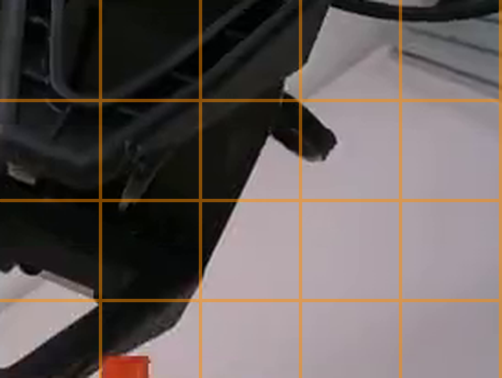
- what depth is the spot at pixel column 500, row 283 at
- 535 mm
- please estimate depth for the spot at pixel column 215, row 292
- 708 mm
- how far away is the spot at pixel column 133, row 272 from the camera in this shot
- 170 mm
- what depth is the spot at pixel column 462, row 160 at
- 671 mm
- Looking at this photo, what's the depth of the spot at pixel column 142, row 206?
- 178 mm
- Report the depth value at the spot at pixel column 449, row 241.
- 597 mm
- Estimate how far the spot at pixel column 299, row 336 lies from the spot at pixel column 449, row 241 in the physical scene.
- 141 mm
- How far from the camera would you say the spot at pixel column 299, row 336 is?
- 597 mm
